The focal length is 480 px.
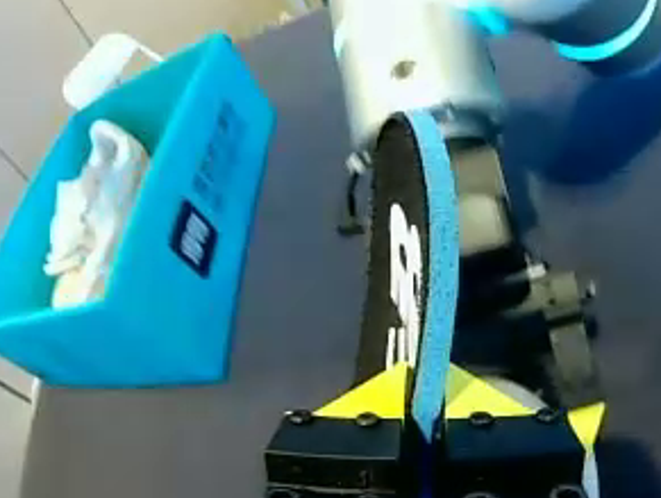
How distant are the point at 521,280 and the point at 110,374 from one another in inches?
15.51

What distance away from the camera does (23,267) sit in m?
0.515

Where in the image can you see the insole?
[412,264]

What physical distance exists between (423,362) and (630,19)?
0.258 metres

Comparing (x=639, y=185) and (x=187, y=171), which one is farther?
(x=187, y=171)

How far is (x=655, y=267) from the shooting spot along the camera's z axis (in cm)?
28.2

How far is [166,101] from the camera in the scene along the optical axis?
0.617 m

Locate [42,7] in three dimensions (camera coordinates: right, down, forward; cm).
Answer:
(-143.8, -103.6, 177.2)

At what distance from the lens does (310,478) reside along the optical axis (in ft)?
0.271

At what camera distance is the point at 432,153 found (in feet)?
0.360

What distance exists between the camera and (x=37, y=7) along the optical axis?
1.753 meters

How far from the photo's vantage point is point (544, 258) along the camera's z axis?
0.332 m

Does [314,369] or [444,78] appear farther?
[314,369]

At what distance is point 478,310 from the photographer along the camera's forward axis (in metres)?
0.239

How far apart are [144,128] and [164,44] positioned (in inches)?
76.04

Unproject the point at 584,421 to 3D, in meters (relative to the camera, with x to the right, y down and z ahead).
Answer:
(0.124, 0.093, 0.210)

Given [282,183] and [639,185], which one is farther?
[282,183]

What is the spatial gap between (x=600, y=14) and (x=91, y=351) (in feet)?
1.528
